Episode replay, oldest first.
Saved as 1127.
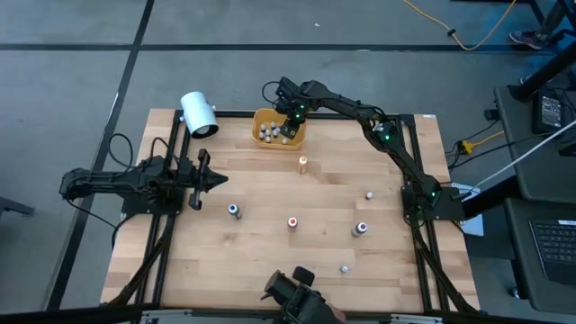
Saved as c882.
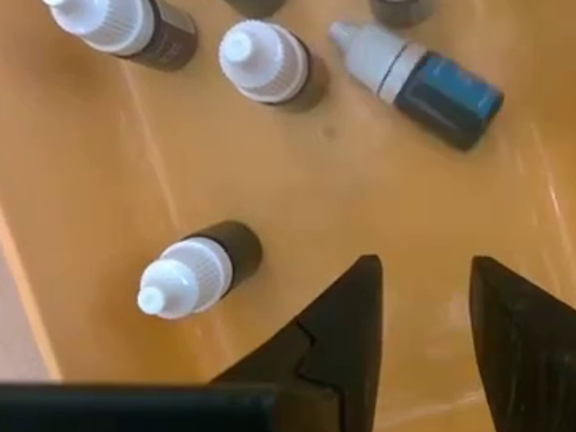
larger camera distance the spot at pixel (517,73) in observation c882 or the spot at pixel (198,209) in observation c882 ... the spot at pixel (198,209) in observation c882
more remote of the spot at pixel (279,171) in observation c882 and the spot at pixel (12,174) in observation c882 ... the spot at pixel (279,171) in observation c882
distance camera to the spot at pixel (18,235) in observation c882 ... 0.122 metres
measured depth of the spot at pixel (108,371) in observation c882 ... 0.133 metres
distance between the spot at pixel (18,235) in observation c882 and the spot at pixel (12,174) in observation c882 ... 0.014 metres
